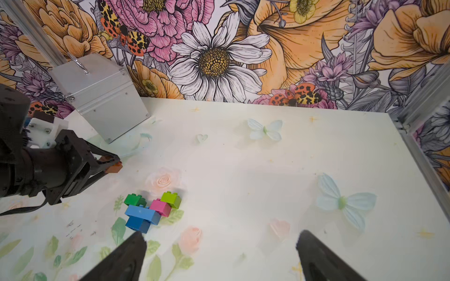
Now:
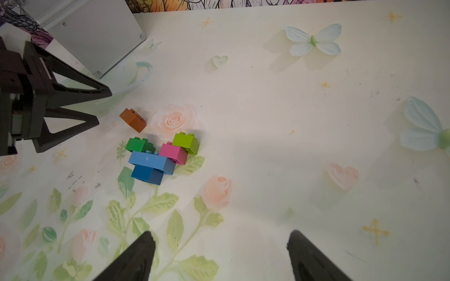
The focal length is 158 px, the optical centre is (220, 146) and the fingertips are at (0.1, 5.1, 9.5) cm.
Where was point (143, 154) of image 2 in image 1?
[136, 208]
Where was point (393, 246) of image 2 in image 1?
out of view
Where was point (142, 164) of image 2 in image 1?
[135, 215]
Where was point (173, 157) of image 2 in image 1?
[159, 211]
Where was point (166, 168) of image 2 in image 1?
[154, 219]
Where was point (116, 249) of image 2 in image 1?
out of view
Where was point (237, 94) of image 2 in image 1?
[212, 163]
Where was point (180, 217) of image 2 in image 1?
[160, 261]
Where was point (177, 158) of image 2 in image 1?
[163, 211]
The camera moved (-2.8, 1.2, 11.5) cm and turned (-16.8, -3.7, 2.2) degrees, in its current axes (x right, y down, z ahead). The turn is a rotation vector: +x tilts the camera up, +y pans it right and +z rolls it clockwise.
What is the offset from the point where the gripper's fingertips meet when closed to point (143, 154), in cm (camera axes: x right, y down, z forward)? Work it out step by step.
Same point in image 1: (136, 208)
Lens distortion: small, but non-square pixels can throw off triangulation
Depth by eye ~ 25.0 cm
Right of the camera = (x - centre x) * depth / focal length = (143 - 220) * 25.0 / 158 = -12.2 cm
Down from the camera = (y - centre y) * depth / focal length = (154 - 146) * 25.0 / 158 = 1.3 cm
From the fingertips = (right, down, depth) - fingertips = (-12.2, 1.3, 25.0) - (0.1, 5.1, 9.5) = (-12.3, -3.8, 15.5) cm
If I closed now, would that point be between the fingertips? no
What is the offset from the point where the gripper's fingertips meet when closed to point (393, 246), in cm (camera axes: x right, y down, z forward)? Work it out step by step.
Same point in image 1: out of view, so can't triangulate
Depth by eye ~ 18.2 cm
Right of the camera ~ 20.0 cm
Down from the camera ~ 10.8 cm
From the fingertips = (right, down, depth) - fingertips = (20.0, 10.8, 18.2) - (0.1, 5.1, 9.5) = (19.9, 5.7, 8.7) cm
If I closed now, would that point be between the fingertips? no
